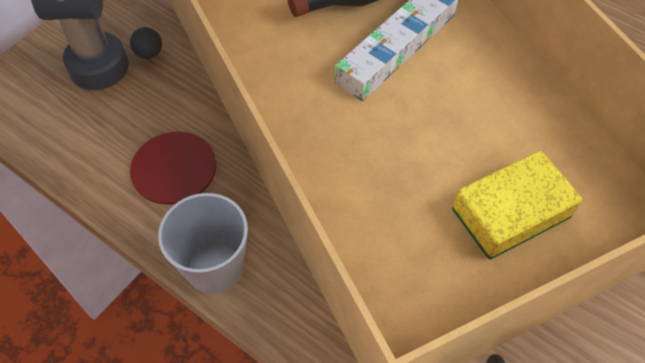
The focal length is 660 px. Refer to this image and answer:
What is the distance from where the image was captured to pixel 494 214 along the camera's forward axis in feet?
2.221

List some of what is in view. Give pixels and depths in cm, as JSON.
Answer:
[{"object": "ball", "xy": [145, 42], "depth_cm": 81.7}, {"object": "coaster", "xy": [173, 167], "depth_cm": 75.4}, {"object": "cup", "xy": [205, 241], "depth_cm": 69.6}, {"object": "sponge", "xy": [515, 204], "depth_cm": 68.3}]

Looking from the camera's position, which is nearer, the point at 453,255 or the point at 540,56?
the point at 453,255

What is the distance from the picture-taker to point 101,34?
0.779 metres

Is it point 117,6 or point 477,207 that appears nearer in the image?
point 477,207

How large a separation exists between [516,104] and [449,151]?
114 mm

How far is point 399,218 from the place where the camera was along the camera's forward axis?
72.0cm

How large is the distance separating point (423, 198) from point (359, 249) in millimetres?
97

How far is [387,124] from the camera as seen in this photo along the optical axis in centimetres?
78.7

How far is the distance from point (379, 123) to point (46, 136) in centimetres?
39.8

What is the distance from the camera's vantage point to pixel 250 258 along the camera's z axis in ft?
2.289

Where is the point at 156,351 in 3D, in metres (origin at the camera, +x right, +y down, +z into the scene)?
(-0.371, 0.379, 1.468)

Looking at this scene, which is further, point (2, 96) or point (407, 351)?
point (2, 96)

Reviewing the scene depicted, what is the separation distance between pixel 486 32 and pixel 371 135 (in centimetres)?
23.1

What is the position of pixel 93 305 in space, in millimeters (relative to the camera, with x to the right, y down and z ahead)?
(-512, 276, 1469)

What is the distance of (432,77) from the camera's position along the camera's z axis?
827 mm

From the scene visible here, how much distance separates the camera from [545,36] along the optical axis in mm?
820

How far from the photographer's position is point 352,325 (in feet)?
1.956
